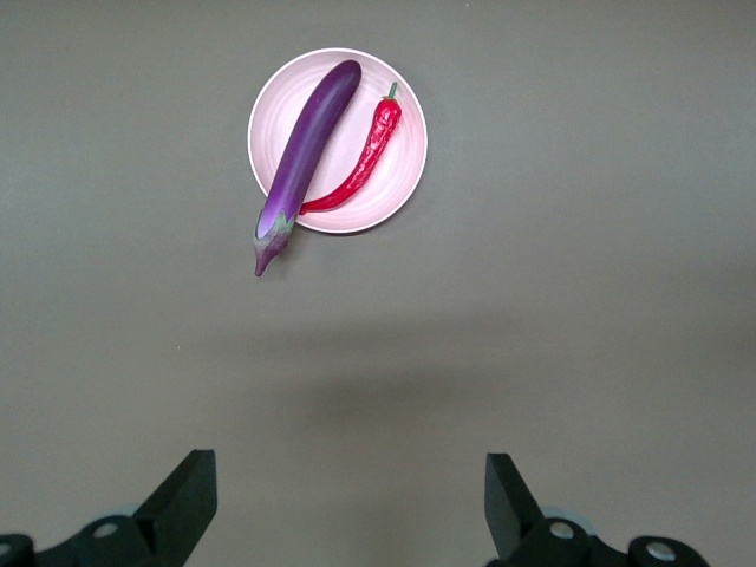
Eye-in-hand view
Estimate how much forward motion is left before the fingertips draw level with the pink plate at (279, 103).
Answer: 36.5 cm
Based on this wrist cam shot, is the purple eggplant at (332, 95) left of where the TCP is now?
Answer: yes
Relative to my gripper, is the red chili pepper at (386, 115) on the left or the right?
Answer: right
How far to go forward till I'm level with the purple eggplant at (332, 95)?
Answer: 34.4 cm
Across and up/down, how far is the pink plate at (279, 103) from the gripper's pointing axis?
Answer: left 10.4 cm; up 23.7 cm
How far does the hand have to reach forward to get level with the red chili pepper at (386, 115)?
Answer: 35.9 cm
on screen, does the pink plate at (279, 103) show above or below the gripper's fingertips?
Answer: above
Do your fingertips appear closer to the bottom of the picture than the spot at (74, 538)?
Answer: no
